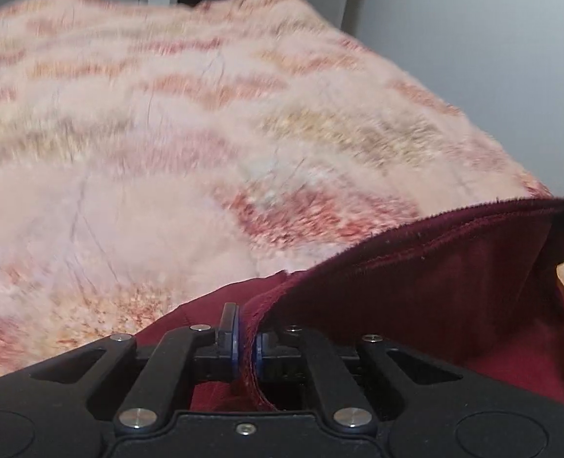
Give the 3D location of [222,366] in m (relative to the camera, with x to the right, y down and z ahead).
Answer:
(-0.017, 0.040, 0.099)

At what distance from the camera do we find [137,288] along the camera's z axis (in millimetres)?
297

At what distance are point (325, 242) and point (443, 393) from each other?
319mm

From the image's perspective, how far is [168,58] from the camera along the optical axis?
736 mm

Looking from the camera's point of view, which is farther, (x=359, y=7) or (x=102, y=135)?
(x=359, y=7)

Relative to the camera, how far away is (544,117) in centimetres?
129.1

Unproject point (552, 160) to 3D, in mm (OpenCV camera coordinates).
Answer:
(1235, -297, 1303)

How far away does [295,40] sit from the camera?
36.21 inches

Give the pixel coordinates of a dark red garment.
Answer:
(453, 287)

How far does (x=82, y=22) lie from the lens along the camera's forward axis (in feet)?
3.124

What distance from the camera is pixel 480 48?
1.514 meters

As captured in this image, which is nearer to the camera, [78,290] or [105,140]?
[78,290]

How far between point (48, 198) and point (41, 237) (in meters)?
0.061

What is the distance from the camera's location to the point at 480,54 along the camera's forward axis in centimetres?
152.4

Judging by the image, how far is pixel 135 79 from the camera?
0.631 m

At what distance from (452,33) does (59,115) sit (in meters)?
1.961

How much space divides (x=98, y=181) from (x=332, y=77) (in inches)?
21.60

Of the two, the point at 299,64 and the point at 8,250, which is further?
the point at 299,64
